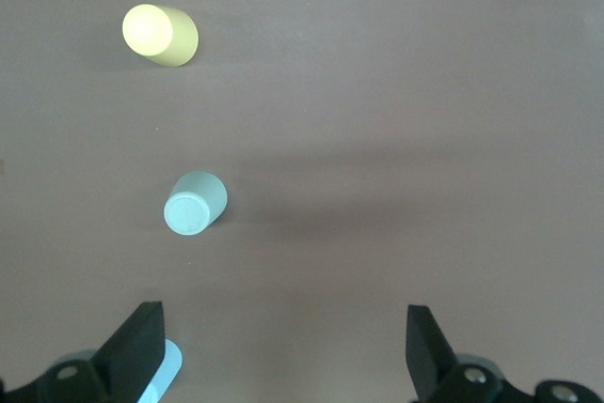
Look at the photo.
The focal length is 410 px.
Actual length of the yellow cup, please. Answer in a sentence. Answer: It measures roughly 96 mm.
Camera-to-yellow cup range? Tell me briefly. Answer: About 464 mm from the camera.
